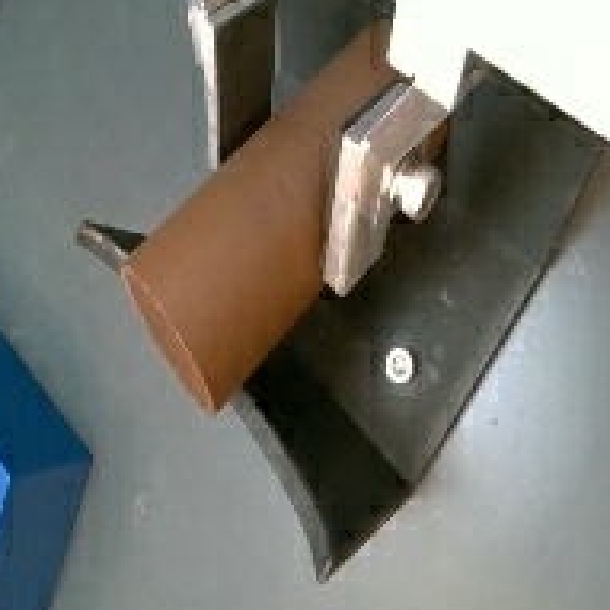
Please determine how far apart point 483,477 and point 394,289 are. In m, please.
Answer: 0.058 m
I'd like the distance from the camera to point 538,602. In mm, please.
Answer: 169 mm
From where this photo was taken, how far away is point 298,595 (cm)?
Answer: 20.9 cm
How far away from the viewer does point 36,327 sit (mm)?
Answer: 298 mm
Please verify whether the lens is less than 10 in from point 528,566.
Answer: yes
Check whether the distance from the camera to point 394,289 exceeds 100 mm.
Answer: yes
